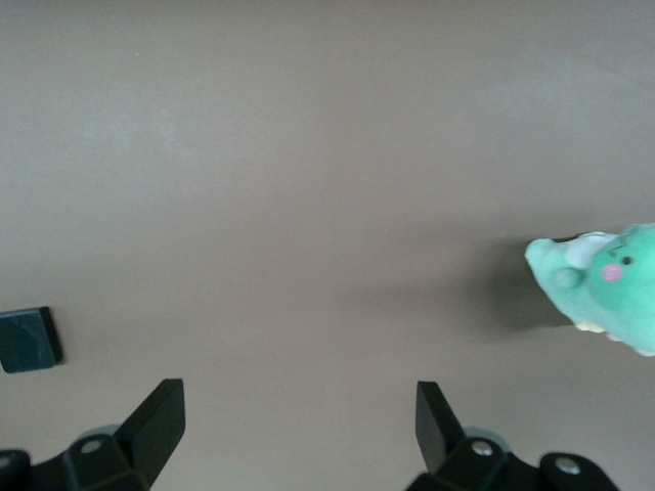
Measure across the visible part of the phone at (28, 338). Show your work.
Real size: about 8.8 cm
Opposite edges: (24, 309), (33, 371)
Size in pixels = sqrt((33 - 24)^2 + (371 - 309)^2) = 63 px
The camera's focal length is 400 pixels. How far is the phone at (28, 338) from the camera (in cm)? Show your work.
Distance from the camera = focal length * real size / size in pixels = 400 * 8.8 / 63 = 55.9 cm
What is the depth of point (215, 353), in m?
0.548
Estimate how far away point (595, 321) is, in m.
0.422
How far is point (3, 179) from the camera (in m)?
0.500
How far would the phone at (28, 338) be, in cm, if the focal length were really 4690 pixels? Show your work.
Distance from the camera = focal length * real size / size in pixels = 4690 * 8.8 / 63 = 655.1 cm
